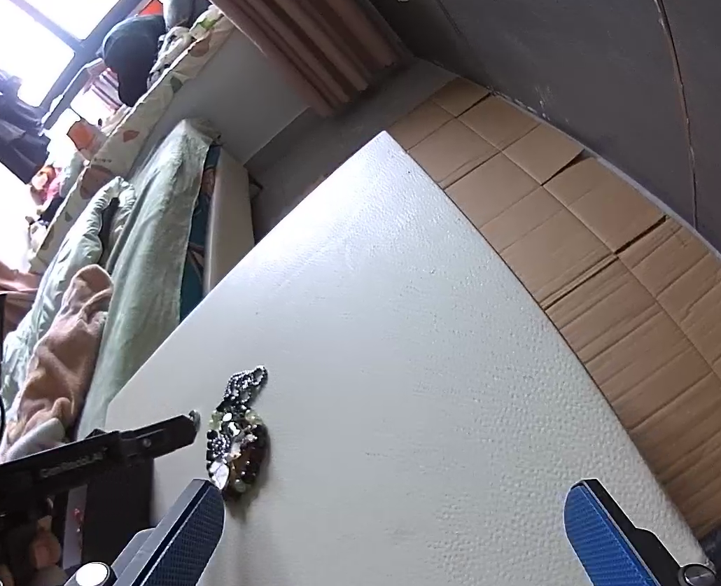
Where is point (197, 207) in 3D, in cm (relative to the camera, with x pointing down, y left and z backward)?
(-24.1, 43.7, -109.7)

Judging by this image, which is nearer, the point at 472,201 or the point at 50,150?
the point at 472,201

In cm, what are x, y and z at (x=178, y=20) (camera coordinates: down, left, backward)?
(-120.9, 78.6, -147.8)

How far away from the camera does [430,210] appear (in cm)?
24.9

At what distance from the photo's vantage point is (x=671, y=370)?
0.47m

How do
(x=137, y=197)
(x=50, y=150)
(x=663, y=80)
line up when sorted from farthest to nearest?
1. (x=50, y=150)
2. (x=137, y=197)
3. (x=663, y=80)

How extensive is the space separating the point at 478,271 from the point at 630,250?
564 millimetres

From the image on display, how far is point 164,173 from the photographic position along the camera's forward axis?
3.538 feet

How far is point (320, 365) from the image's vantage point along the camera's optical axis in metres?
0.24

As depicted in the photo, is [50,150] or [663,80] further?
[50,150]

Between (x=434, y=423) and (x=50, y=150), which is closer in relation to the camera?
(x=434, y=423)

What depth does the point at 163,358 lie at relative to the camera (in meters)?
0.40

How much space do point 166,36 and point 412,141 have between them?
4.260 feet

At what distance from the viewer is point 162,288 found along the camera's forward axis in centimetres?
72.7

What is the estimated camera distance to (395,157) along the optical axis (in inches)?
12.13

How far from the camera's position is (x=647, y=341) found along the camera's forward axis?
0.52 m

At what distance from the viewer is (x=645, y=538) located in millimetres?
66

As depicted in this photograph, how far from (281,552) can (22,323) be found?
1.46 m

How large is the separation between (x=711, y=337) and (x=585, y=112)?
1.534ft

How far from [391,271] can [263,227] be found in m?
1.32

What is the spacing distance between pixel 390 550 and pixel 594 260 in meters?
0.64

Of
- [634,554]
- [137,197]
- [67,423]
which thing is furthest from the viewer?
[137,197]

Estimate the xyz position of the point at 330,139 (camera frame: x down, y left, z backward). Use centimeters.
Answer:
(-59.1, 12.1, -158.5)
